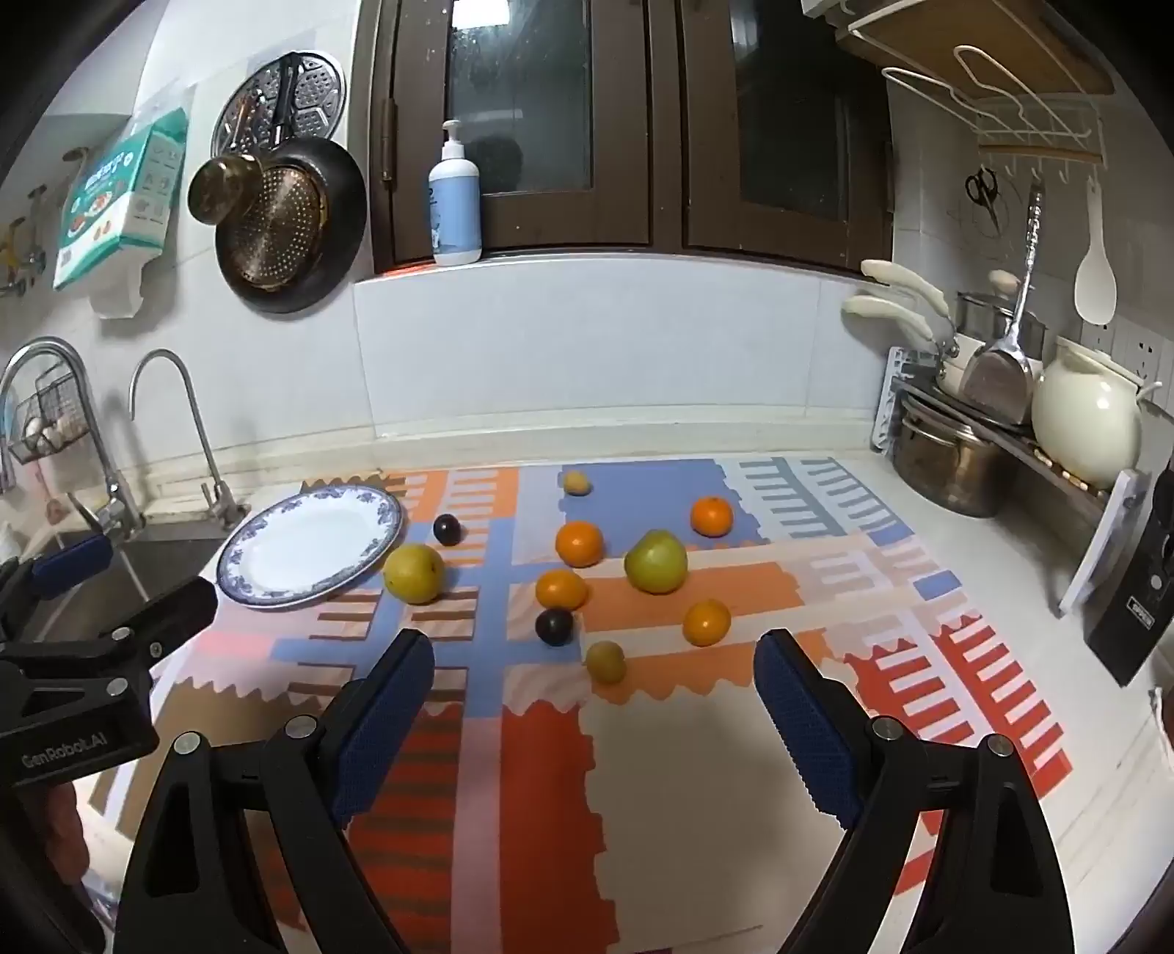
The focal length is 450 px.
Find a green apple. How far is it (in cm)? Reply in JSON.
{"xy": [658, 561], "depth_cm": 33.4}
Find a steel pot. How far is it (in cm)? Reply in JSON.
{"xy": [955, 468], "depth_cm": 43.6}
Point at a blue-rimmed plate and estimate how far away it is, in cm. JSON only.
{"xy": [303, 548], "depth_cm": 40.1}
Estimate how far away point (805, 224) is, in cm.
50.6
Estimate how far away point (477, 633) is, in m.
0.318
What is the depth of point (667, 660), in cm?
29.5
